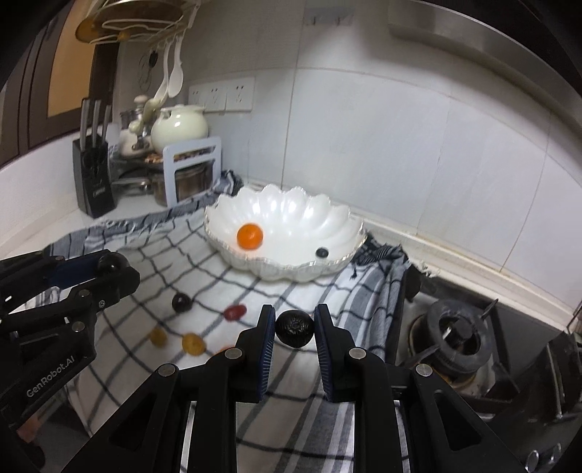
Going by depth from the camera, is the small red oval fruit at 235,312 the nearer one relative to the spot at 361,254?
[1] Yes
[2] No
[1]
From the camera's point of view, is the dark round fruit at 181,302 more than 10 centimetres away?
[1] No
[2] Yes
[2]
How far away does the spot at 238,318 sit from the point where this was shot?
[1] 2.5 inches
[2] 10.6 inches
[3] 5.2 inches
[2]
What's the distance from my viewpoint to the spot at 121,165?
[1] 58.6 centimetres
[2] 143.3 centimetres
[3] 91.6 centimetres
[1]
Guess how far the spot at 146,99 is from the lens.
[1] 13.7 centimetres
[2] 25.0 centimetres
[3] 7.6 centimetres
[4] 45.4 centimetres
[4]
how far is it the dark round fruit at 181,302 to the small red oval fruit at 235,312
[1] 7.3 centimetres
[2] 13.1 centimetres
[1]
